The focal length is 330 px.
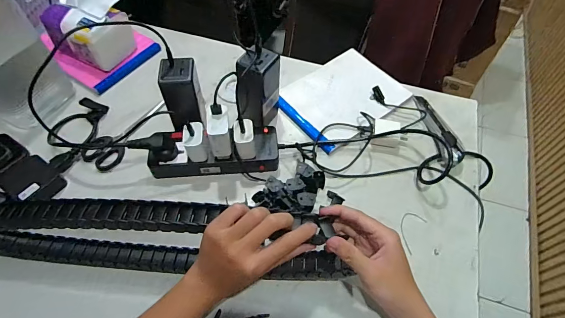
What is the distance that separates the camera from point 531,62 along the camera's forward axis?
2.12 m

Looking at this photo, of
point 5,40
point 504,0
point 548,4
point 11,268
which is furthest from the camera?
point 548,4

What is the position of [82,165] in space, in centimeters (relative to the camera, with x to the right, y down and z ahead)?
(-33.3, 1.0, 54.2)

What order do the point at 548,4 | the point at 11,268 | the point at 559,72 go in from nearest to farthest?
the point at 11,268 → the point at 559,72 → the point at 548,4

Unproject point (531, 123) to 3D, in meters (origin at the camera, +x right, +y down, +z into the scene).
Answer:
(1.340, -0.189, 1.825)

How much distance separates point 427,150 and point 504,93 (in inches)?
75.64

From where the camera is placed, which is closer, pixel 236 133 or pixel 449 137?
pixel 236 133

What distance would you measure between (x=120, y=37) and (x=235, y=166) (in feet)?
1.25

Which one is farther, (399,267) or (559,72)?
(559,72)

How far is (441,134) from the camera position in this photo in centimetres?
57.3

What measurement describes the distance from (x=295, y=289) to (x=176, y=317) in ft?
0.50

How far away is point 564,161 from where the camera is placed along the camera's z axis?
56.43 inches

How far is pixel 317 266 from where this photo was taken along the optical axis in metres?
0.41

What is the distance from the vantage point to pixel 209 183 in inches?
20.80

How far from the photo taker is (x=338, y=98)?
62.3cm

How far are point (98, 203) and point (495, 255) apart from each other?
5.121 feet

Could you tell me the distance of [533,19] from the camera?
2249 millimetres

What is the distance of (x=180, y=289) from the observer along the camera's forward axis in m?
0.36

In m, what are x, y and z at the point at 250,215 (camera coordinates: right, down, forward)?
(-0.032, 0.056, 0.327)

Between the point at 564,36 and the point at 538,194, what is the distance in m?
0.97

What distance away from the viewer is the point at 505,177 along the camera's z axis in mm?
1572

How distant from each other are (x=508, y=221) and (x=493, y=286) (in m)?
0.30

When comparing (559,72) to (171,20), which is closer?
(171,20)
